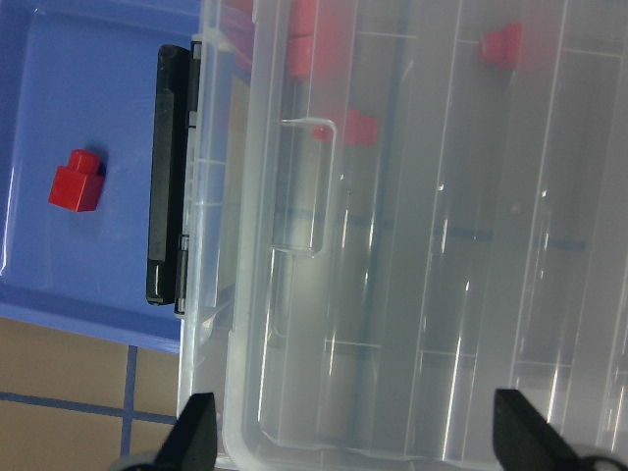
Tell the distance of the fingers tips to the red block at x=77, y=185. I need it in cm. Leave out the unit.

38.1

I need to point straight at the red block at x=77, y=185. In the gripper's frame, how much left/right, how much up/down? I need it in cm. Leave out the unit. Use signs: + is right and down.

[-24.4, -7.5]

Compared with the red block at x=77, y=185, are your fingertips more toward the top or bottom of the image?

bottom

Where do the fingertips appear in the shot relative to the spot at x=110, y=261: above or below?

below

